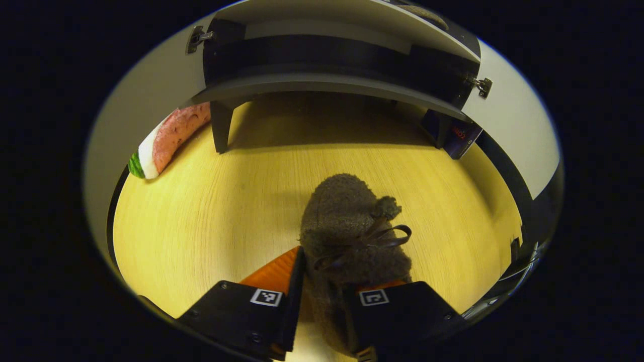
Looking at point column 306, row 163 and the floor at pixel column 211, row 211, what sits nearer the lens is the floor at pixel column 211, row 211.
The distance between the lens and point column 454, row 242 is 0.165 m.
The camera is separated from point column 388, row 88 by 0.168 m.
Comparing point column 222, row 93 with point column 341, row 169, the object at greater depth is point column 341, row 169.
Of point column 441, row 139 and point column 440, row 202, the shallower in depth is point column 440, row 202.
